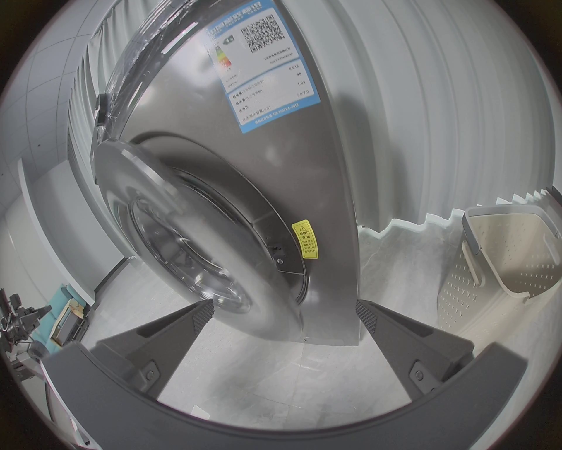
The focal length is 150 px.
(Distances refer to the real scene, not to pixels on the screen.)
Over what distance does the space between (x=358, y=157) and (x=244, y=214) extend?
0.628 metres

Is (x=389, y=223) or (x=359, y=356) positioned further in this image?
(x=389, y=223)

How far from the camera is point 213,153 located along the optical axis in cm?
14.1

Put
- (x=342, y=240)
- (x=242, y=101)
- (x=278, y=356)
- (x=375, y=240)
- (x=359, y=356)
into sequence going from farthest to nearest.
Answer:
(x=375, y=240)
(x=278, y=356)
(x=359, y=356)
(x=342, y=240)
(x=242, y=101)

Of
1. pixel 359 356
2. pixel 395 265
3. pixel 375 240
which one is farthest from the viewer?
pixel 375 240

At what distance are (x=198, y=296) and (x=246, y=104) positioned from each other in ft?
1.481

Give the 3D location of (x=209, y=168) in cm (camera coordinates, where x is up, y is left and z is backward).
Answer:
(6.4, 8.1, -15.7)

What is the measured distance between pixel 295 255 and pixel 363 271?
0.579 metres

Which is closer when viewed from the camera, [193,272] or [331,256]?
[331,256]

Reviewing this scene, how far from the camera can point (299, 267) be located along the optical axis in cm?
20.7

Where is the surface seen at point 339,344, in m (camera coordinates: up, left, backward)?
(-0.376, -0.182, -0.386)

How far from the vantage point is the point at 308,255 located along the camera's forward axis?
184 millimetres

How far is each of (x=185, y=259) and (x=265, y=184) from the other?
0.389 m

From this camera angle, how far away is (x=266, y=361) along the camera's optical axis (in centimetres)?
44.5

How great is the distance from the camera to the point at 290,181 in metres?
0.137

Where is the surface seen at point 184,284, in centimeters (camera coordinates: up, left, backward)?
(-16.4, 26.8, -36.1)

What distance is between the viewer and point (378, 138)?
50.9 cm

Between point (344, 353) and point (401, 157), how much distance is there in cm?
81.4

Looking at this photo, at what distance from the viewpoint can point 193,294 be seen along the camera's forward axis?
1.217 ft

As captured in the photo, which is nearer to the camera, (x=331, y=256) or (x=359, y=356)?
(x=331, y=256)

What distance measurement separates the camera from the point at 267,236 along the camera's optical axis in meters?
0.194

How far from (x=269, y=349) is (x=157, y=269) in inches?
19.06

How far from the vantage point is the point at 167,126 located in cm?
13.1
